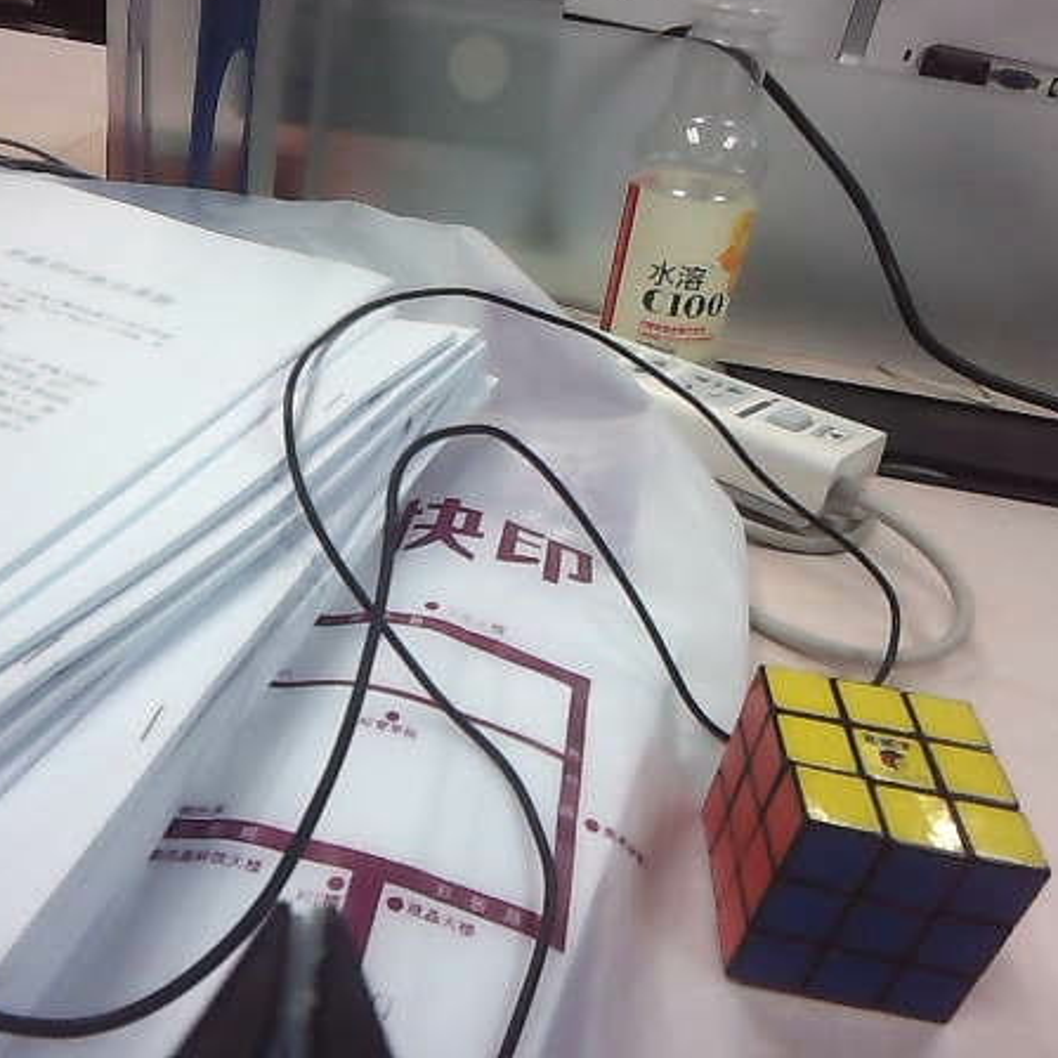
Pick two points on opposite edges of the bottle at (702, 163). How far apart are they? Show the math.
Real size ≈ 5.3 cm
Edge pixels: (651, 151), (759, 177)
Size in the image = sqrt((759 - 651)^2 + (177 - 151)^2) = 111 px
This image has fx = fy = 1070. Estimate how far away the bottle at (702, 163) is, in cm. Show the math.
Depth = focal length * real size / size in the image = 1070 * 5.3 / 111 = 51.1 cm
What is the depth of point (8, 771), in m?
0.211
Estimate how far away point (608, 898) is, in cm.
26.4
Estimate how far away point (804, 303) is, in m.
0.648
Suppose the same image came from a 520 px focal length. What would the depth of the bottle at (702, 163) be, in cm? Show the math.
Depth = focal length * real size / size in the image = 520 * 5.3 / 111 = 24.8 cm
